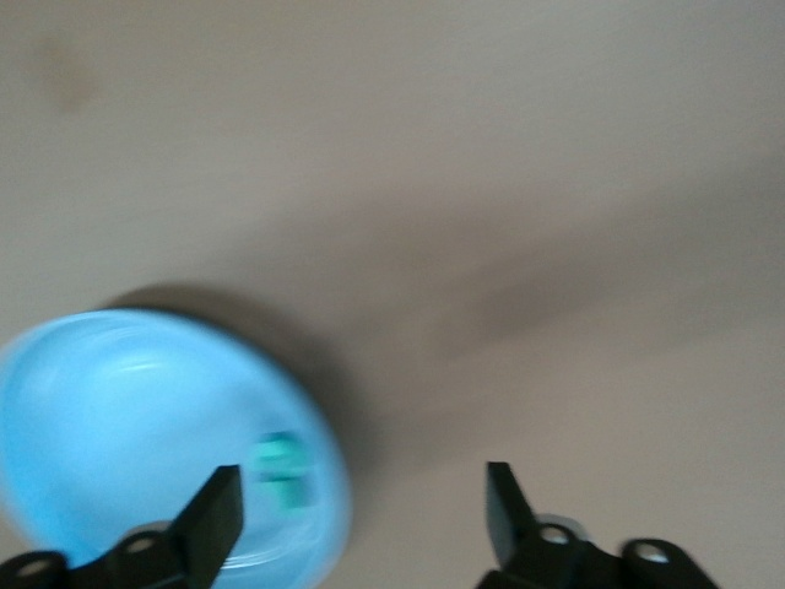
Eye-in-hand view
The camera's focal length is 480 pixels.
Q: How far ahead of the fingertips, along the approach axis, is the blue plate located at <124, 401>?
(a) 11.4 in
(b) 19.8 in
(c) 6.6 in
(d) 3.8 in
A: d
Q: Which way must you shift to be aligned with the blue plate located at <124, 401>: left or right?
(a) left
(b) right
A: a
